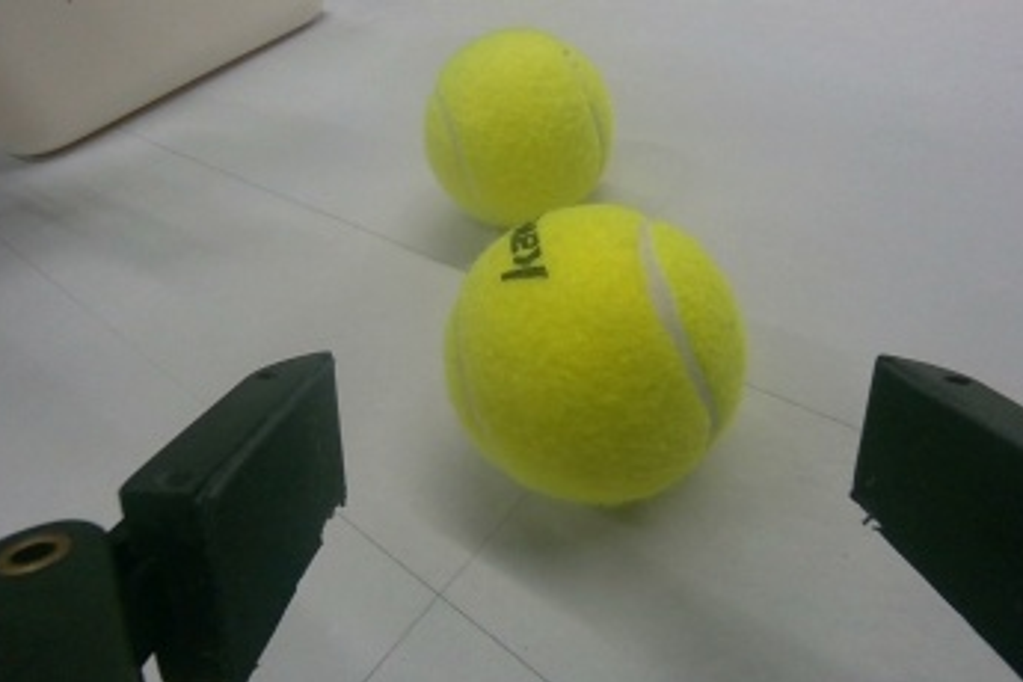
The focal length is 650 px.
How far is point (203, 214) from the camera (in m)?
0.293
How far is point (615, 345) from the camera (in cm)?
11.7
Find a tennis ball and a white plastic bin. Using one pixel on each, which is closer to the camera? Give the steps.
Tennis ball: pixel (594, 336), depth ≈ 11.8 cm
White plastic bin: pixel (31, 72), depth ≈ 32.6 cm
Comparison: 11.8 < 32.6
Closer: tennis ball
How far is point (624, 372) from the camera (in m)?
0.118
